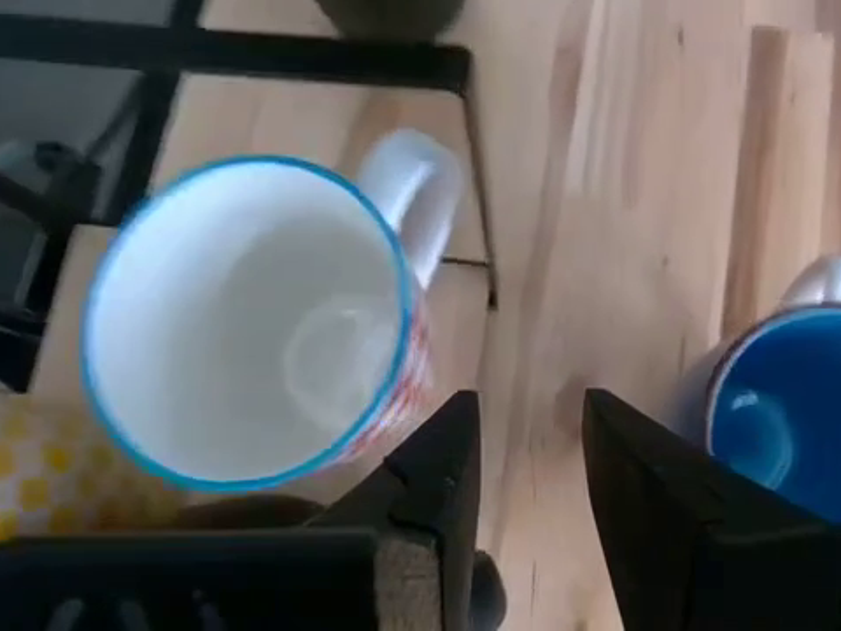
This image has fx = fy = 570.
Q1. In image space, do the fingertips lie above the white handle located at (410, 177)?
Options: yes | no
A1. no

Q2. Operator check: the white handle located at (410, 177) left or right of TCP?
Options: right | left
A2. left

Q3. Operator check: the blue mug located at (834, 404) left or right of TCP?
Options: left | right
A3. right

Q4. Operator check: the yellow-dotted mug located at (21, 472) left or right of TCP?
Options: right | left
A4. left

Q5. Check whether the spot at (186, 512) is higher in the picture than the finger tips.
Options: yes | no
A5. no

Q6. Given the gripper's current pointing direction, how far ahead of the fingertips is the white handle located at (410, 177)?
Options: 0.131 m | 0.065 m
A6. 0.065 m

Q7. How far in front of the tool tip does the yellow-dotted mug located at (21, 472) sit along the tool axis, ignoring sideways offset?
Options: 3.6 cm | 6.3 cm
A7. 3.6 cm

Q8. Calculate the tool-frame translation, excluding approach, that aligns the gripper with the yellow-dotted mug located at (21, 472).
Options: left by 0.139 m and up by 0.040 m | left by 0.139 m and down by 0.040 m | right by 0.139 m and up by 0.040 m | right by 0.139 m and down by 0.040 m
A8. left by 0.139 m and down by 0.040 m

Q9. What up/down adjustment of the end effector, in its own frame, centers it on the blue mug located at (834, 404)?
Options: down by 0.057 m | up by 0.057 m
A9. down by 0.057 m

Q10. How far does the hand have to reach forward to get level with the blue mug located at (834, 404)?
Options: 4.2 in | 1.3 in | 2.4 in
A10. 4.2 in

